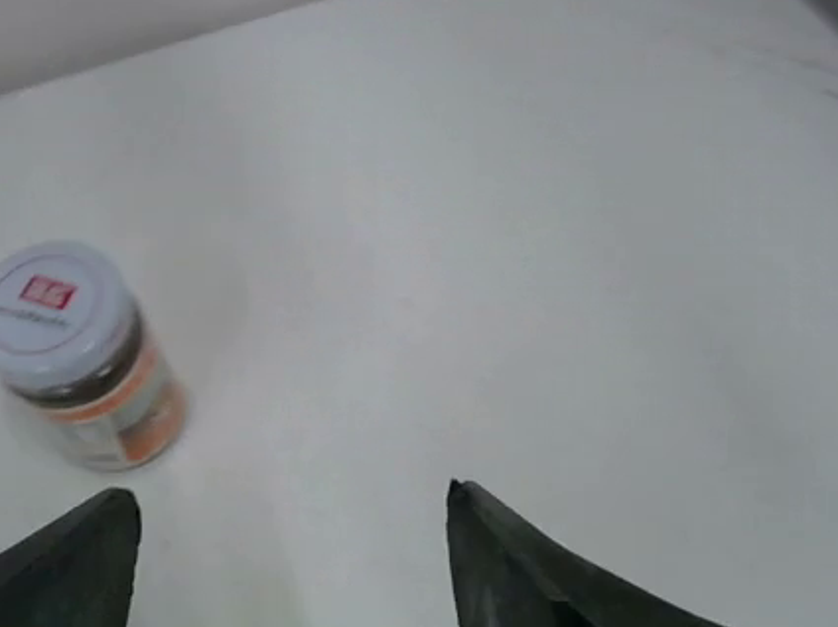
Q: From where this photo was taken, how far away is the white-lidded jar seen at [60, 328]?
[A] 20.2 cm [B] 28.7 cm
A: B
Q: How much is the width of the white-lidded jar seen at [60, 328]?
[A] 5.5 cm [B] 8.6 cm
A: A
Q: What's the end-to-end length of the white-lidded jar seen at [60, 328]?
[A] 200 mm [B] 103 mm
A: B
